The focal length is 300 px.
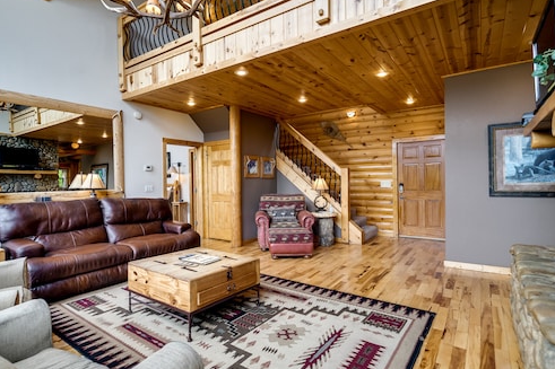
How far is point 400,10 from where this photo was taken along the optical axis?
9.01 feet

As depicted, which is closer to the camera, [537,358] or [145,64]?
[537,358]

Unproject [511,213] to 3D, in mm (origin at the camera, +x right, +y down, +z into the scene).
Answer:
(2869, 369, 4031)

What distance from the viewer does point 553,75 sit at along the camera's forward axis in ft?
7.26

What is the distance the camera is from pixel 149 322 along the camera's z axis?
2556 millimetres

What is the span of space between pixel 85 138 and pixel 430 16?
4.88 meters

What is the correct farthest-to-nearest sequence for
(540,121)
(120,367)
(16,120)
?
(16,120), (540,121), (120,367)

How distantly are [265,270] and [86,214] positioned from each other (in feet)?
8.47

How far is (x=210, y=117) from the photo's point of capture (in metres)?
6.23

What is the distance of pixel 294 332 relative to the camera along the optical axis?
2.45 meters

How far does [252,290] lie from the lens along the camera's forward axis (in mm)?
3319

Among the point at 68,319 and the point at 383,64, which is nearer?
the point at 68,319

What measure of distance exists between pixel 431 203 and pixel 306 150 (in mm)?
2842

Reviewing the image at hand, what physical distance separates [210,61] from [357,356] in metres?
3.60

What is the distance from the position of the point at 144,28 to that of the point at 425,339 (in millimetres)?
5661

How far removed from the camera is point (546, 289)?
1.91 meters

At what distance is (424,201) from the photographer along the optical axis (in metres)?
6.49

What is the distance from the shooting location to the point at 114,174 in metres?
4.90

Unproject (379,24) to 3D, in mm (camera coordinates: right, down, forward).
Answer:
(937, -1507, 2966)

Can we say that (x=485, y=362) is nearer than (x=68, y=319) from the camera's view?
Yes

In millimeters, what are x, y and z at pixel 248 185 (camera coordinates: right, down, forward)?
(-625, 28, 6101)

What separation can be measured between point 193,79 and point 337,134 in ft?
12.8

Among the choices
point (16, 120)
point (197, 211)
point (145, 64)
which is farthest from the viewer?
point (197, 211)
